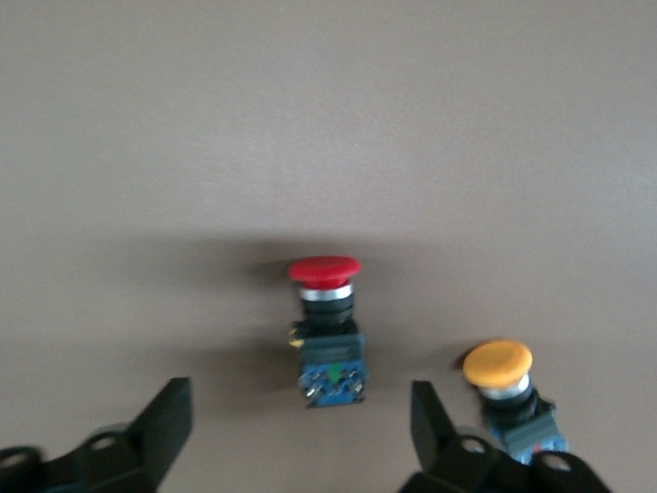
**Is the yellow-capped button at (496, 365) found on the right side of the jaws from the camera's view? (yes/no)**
yes

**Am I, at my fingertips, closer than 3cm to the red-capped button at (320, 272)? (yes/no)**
no

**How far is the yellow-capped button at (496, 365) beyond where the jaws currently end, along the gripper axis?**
approximately 6.8cm

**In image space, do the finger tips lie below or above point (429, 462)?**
above

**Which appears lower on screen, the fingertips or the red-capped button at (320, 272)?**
the fingertips

